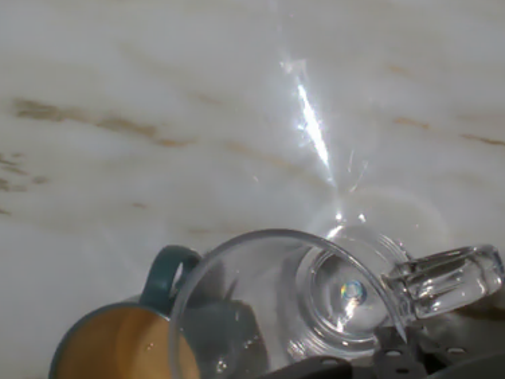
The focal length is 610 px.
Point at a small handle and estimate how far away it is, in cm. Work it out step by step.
Position in the image: (175, 257)
Edges: (149, 307), (183, 248)
Size in pixels = sqrt((183 - 149)^2 + (307 - 248)^2) = 68 px
Actual size ≈ 3.9 cm
Distance from the camera = focal length * actual size / size in pixels = 610 * 3.9 / 68 = 35.0 cm
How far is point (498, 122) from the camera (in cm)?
38.8
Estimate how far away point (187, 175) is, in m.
0.41
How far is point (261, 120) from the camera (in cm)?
40.7
